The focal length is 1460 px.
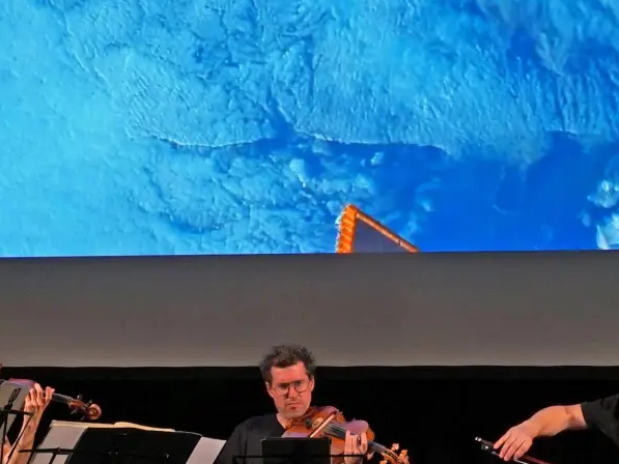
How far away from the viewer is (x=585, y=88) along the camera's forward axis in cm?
503

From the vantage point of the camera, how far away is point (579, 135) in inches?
197

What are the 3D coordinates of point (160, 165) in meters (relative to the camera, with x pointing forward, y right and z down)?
(5.15, -0.53, -0.23)

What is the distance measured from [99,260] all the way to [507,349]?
1474 millimetres

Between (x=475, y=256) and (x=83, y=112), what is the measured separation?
58.0 inches

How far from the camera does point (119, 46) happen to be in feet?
17.1

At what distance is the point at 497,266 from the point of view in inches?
199

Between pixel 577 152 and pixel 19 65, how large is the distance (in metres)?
1.99

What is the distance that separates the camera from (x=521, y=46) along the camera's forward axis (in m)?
5.08

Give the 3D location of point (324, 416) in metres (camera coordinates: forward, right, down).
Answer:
(4.70, 0.05, 0.60)

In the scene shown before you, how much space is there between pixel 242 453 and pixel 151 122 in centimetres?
121

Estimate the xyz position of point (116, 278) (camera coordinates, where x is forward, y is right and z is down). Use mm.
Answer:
(5193, -687, 165)

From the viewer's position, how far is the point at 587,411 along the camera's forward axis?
469cm

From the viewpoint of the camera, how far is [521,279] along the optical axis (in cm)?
505

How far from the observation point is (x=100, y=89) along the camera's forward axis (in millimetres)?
5205

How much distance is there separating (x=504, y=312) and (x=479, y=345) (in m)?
0.14

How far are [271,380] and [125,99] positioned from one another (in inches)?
45.2

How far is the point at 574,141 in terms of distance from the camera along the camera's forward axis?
197 inches
